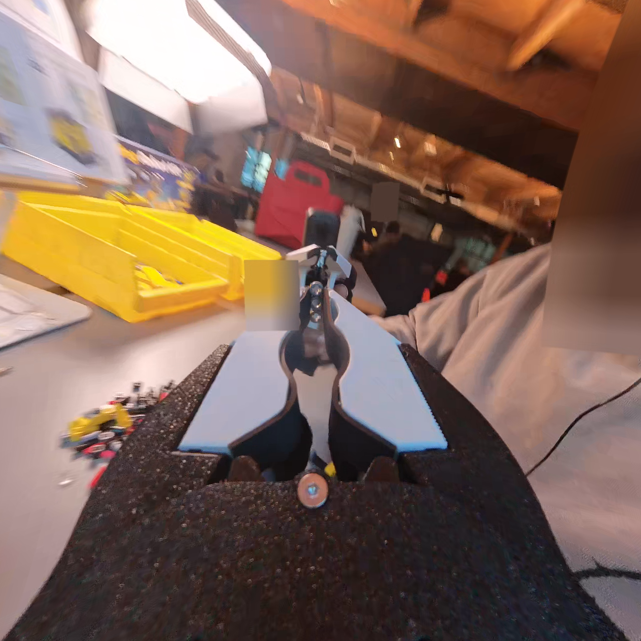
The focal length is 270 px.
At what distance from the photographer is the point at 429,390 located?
7.9cm

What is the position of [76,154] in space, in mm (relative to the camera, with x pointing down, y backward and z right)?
(-192, -311, -282)

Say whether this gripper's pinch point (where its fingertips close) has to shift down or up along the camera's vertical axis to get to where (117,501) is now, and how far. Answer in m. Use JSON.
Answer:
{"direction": "down", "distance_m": 0.051}

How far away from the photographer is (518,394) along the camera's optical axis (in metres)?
0.274

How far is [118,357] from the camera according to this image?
314 mm

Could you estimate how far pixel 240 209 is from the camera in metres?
4.164

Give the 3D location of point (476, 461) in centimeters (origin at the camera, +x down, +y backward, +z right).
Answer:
(3.2, -6.1, 3.6)

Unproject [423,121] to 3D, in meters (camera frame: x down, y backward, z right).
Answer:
(-2.596, -3.512, 1.349)

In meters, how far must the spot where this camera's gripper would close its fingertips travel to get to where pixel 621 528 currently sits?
0.247

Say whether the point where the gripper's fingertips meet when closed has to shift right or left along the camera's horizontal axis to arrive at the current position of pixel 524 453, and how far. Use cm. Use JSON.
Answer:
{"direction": "right", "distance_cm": 18.5}

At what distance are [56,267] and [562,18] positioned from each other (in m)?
4.003

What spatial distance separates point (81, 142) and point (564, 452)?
58.5 cm

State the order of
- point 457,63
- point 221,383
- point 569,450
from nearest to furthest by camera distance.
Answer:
point 221,383 < point 569,450 < point 457,63

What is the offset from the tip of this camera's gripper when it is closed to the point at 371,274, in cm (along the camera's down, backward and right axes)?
(-24.9, -140.2, 29.6)

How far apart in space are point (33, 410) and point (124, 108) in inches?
24.48

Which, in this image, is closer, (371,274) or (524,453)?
(524,453)

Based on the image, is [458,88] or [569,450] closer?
[569,450]

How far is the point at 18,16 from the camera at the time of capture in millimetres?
270

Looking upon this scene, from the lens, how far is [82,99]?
1.055 feet

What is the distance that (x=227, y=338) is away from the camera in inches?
17.45

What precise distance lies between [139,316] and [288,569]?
1.417ft

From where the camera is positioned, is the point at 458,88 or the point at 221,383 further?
the point at 458,88

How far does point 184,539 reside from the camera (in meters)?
0.045

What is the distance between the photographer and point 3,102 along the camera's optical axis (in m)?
0.246

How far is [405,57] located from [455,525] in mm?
4362

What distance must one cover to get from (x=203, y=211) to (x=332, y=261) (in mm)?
747

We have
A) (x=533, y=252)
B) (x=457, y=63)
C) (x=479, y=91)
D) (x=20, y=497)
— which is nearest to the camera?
(x=20, y=497)
